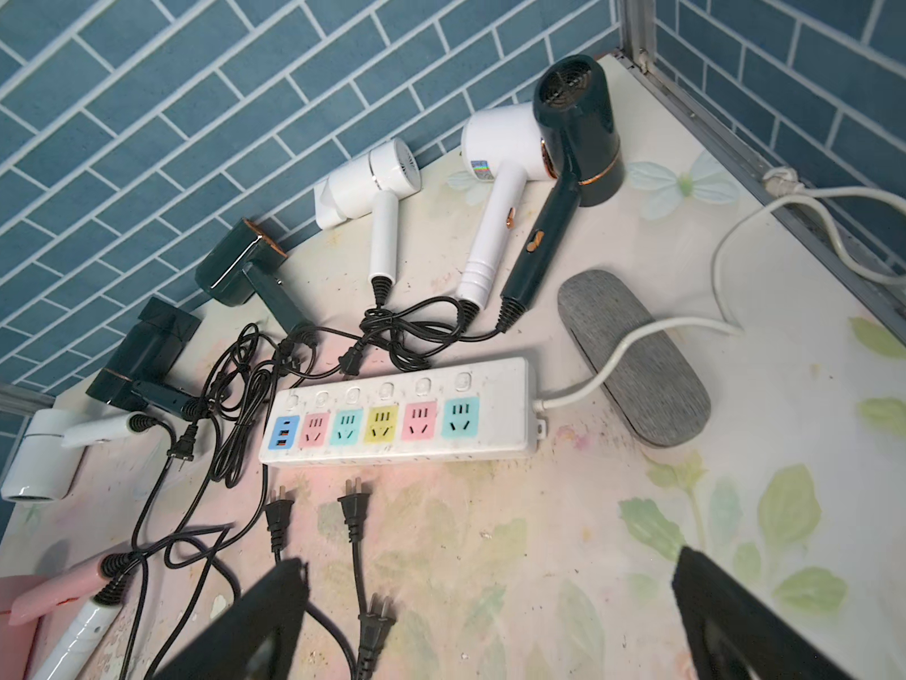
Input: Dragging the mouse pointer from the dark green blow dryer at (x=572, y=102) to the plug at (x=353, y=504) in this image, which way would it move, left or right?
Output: left
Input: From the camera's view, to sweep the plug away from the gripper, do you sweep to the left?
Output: yes
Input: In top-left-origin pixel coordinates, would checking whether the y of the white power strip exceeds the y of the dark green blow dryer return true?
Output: yes
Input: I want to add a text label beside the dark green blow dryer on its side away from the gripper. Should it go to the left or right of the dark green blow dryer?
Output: right
